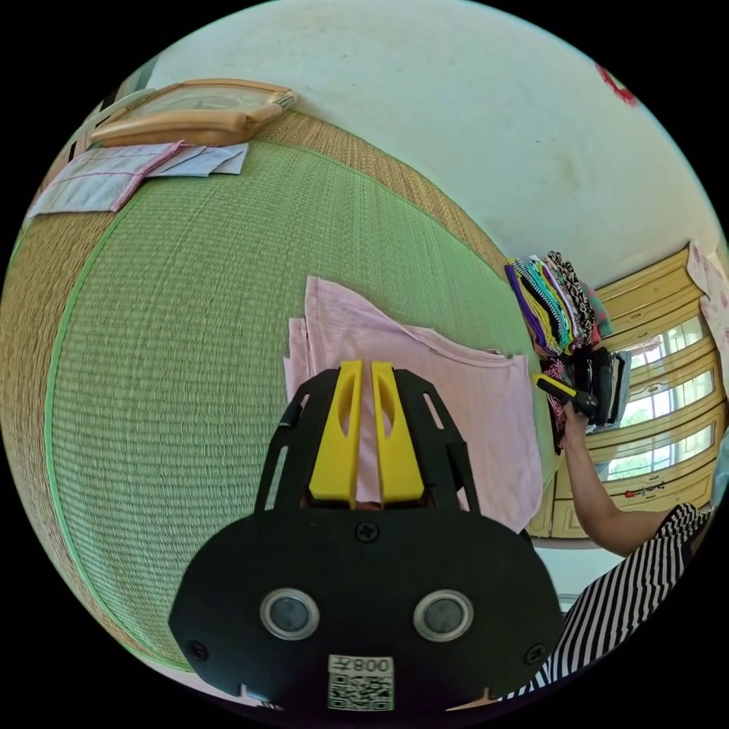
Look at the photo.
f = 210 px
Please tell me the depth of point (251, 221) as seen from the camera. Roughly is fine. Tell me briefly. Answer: The camera sees point (251, 221) at a depth of 27 centimetres.
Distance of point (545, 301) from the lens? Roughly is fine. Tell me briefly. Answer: Point (545, 301) lies at roughly 94 centimetres from the camera.
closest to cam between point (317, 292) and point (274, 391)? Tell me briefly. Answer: Looking at point (317, 292) and point (274, 391), the camera sits closer to point (274, 391).
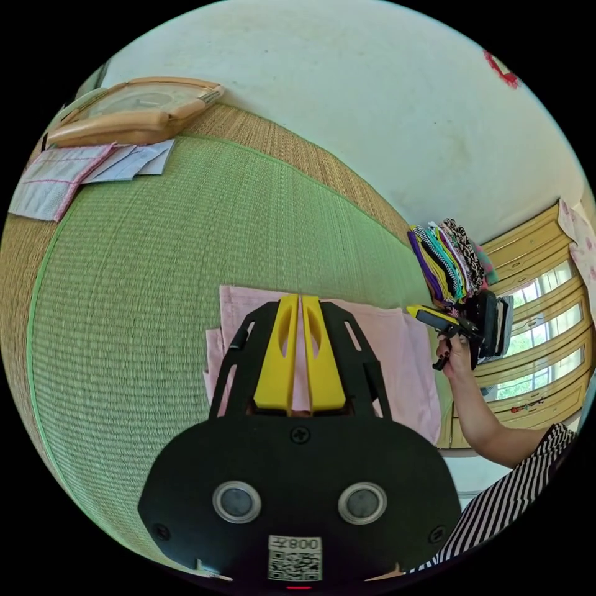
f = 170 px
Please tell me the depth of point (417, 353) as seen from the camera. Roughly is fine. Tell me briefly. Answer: The camera sees point (417, 353) at a depth of 60 centimetres.
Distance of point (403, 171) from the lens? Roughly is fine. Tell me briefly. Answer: Point (403, 171) lies at roughly 84 centimetres from the camera.
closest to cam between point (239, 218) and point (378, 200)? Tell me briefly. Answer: Looking at point (239, 218) and point (378, 200), the camera sits closer to point (239, 218).
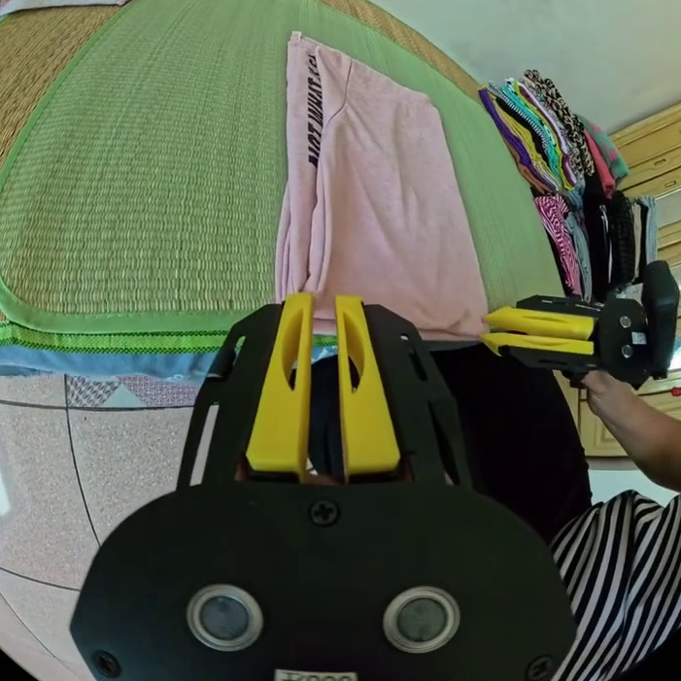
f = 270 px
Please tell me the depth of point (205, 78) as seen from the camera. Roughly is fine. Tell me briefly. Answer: The camera sees point (205, 78) at a depth of 28 centimetres.
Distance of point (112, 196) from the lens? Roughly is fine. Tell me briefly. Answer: Point (112, 196) lies at roughly 21 centimetres from the camera.
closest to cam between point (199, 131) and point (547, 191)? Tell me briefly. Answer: Looking at point (199, 131) and point (547, 191), the camera sits closer to point (199, 131).
